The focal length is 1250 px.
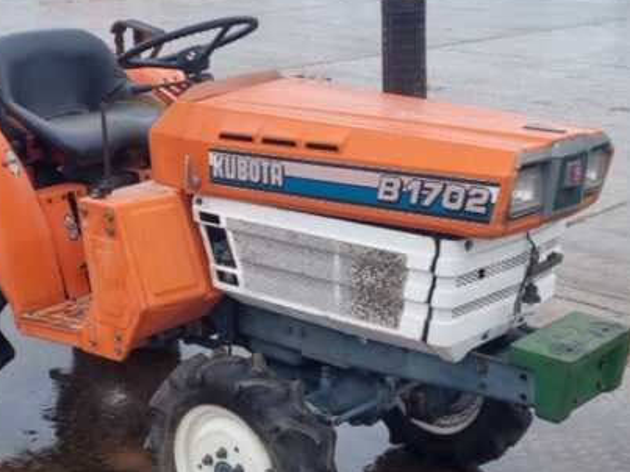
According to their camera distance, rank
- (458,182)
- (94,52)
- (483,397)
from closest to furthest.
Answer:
(458,182), (483,397), (94,52)

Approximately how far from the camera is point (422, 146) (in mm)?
3032

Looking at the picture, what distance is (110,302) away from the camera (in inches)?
135

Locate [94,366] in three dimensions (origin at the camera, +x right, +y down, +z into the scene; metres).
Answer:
(-0.85, 0.50, 4.79)

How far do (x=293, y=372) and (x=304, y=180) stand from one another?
0.68m

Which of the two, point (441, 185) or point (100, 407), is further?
point (100, 407)

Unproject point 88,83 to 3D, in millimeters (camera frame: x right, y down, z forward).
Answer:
(-775, -521, 4251)

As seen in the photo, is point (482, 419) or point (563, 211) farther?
point (482, 419)

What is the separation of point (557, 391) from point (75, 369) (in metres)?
2.30

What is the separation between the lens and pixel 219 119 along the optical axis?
337 cm

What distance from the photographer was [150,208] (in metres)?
3.35

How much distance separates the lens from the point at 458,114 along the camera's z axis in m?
3.41

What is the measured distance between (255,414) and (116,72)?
1.65 meters

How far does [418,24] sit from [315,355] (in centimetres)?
312

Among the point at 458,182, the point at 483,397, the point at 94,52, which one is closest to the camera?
the point at 458,182

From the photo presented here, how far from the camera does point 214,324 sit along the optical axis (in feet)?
11.9

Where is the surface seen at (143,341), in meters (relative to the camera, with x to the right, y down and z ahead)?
(-0.49, 0.30, 3.53)

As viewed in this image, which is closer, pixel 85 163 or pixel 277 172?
pixel 277 172

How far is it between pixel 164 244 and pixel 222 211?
0.18 m

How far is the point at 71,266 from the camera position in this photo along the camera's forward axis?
12.8 ft

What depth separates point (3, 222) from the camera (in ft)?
12.3

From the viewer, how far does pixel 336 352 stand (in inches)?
133

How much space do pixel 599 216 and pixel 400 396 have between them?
3455 mm
